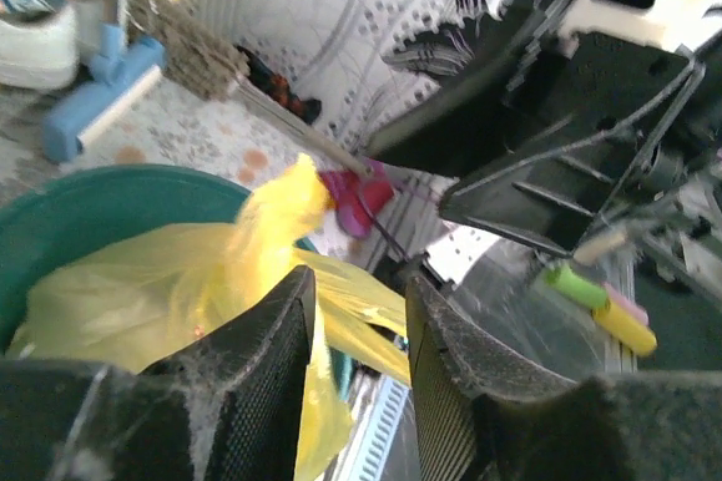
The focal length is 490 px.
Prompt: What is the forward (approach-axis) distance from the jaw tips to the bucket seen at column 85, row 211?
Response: Estimated 13.4 centimetres.

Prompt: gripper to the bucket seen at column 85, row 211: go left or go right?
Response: Looks like left.

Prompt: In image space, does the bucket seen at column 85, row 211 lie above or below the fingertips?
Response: The bucket seen at column 85, row 211 appears above the fingertips in the image.

